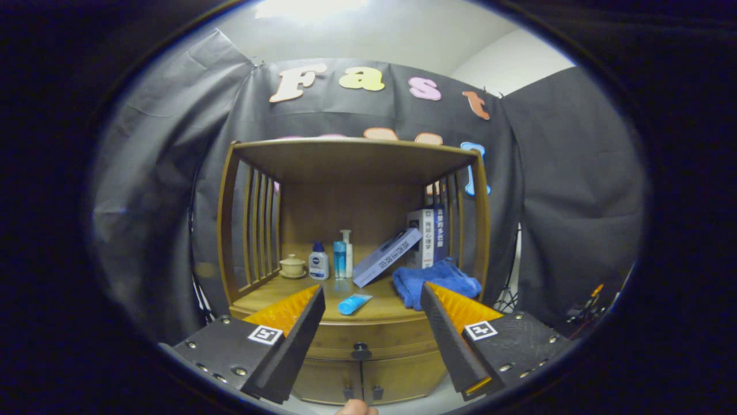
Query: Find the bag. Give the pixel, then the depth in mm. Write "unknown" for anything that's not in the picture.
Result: unknown
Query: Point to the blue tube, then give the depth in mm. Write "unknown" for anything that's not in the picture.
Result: (354, 304), 335 millimeters
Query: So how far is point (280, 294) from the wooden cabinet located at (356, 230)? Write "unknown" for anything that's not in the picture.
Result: ~368 millimeters.
